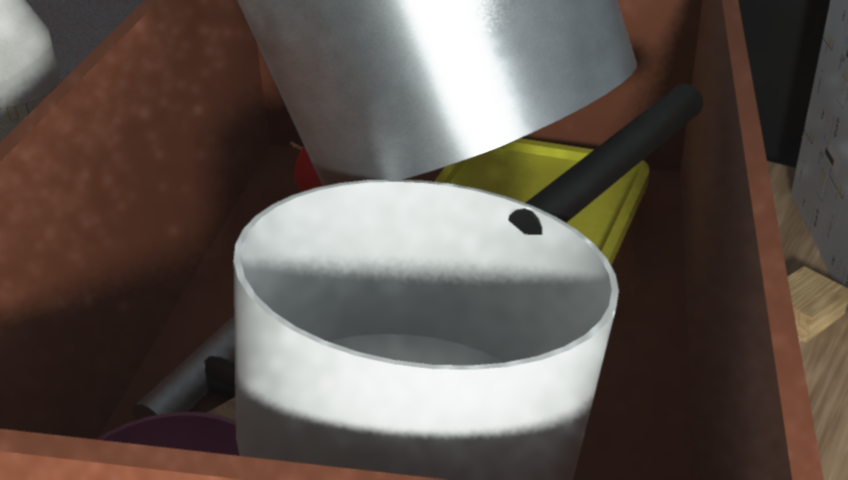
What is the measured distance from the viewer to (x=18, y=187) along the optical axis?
22.19 inches

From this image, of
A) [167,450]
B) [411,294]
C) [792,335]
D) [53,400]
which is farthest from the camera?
[53,400]

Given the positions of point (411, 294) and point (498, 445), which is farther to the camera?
point (411, 294)

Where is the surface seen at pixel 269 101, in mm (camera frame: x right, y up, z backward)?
(-142, 127, -962)

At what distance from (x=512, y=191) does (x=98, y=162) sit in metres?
0.343

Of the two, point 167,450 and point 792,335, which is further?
point 792,335

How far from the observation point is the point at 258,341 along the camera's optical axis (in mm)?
426

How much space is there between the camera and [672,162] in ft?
3.037

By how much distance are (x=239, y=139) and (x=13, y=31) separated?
22.2cm

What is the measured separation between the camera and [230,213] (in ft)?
2.937

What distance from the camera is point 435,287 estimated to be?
56.4 centimetres

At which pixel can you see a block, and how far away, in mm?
[815,302], 742 mm

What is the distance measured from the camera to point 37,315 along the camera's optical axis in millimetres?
593

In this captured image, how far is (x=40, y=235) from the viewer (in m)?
0.590

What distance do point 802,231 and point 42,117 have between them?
591 mm

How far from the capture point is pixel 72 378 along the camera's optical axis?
0.640 m

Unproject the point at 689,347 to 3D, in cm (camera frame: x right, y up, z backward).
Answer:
(18.5, -7.5, -73.0)

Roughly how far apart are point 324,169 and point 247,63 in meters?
0.370
